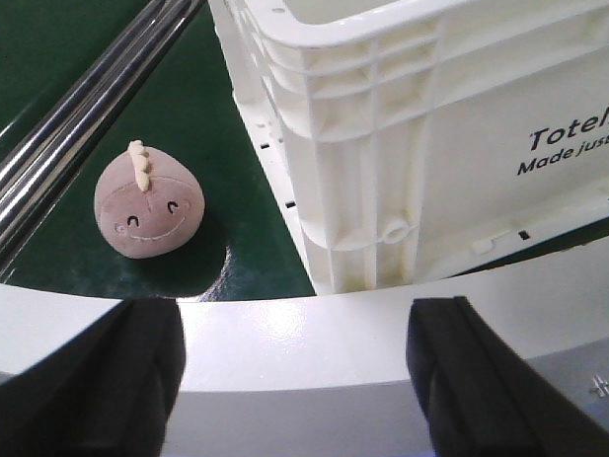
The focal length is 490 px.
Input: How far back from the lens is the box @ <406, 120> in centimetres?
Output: 22.7 cm, roughly.
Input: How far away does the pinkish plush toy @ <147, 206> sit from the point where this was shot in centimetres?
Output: That's 35.4 cm.
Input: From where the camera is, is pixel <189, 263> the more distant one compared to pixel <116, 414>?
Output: yes
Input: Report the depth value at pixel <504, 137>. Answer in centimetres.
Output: I'd say 27.5 cm.
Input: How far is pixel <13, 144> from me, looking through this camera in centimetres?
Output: Close to 52.2 cm.
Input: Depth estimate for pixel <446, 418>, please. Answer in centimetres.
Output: Depth: 8.6 cm.
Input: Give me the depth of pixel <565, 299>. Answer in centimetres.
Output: Looks like 30.2 cm.
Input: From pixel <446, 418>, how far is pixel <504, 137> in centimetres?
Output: About 22.4 cm apart.
